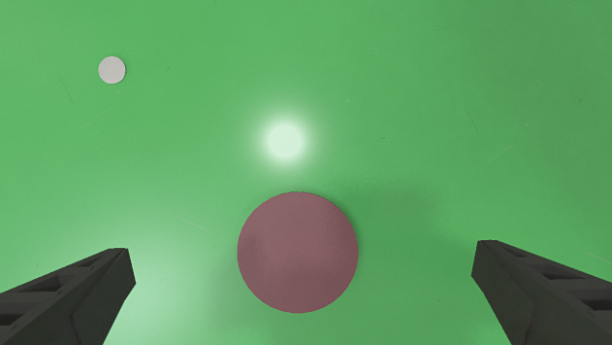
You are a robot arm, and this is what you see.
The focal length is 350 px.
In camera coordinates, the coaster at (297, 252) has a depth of 27.2 cm.
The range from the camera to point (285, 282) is 27.3 cm.
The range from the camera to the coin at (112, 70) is 27.5 cm.
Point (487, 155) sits 27.1 cm from the camera.
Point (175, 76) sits 27.6 cm from the camera.
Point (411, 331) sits 27.5 cm from the camera.
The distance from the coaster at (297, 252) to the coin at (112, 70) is 20.5 cm.
